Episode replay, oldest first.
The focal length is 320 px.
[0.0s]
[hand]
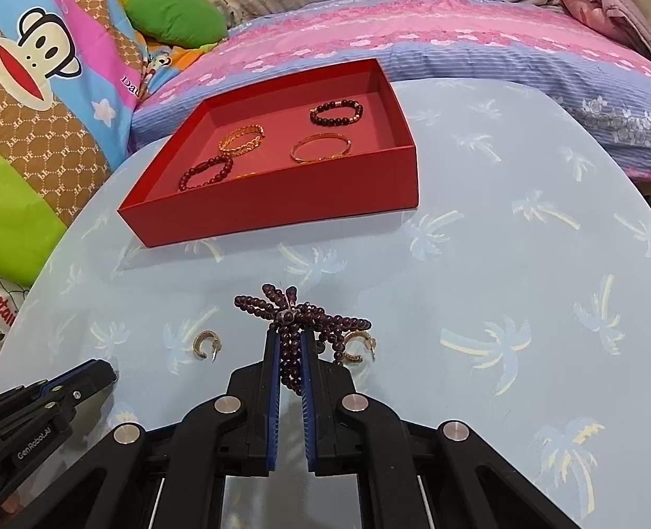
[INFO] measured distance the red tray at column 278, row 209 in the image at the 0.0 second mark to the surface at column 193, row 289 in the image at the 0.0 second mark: 8.5 cm.
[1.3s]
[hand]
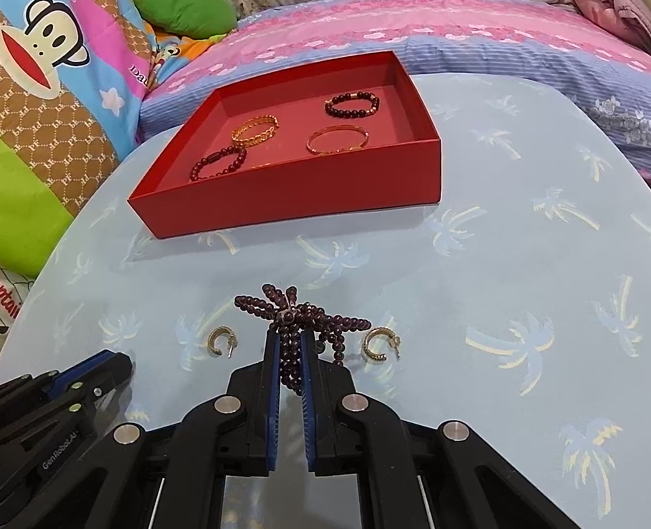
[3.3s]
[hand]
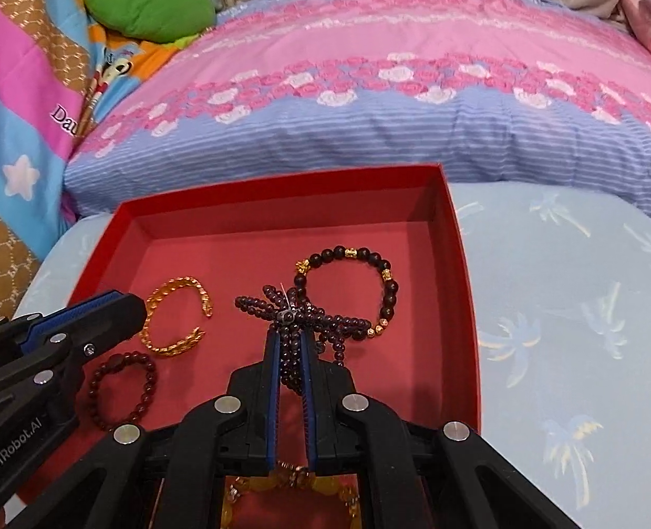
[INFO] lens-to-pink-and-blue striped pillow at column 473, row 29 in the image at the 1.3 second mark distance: 42.0 cm.
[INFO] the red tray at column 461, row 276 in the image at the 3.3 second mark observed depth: 13.7 cm.
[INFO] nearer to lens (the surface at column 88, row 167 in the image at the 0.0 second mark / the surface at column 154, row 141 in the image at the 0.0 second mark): The surface at column 88, row 167 in the image at the 0.0 second mark.
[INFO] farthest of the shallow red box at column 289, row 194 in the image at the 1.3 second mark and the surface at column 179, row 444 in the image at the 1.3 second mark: The shallow red box at column 289, row 194 in the image at the 1.3 second mark.
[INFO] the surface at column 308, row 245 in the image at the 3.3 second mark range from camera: 21.9 cm.
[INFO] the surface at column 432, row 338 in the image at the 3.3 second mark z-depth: 16.6 cm.
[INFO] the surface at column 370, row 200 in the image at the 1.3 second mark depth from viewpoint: 21.7 cm.
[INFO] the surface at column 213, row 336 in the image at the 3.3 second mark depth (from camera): 19.2 cm.
